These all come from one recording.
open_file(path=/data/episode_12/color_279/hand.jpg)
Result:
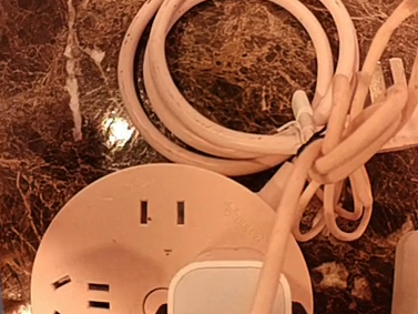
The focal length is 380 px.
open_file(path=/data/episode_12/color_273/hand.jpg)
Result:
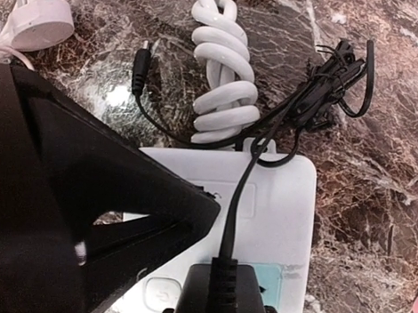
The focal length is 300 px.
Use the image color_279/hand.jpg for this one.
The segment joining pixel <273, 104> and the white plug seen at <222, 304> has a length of 0.102 meters.
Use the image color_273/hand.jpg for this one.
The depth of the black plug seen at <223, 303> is 0.077 meters.
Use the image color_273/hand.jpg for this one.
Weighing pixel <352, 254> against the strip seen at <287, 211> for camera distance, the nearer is the strip seen at <287, 211>.
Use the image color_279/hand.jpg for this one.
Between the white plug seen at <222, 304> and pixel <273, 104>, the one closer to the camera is the white plug seen at <222, 304>.
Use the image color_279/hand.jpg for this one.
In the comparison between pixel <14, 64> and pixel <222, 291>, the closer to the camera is pixel <222, 291>.
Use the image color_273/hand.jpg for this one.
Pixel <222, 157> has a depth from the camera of 0.118 meters.
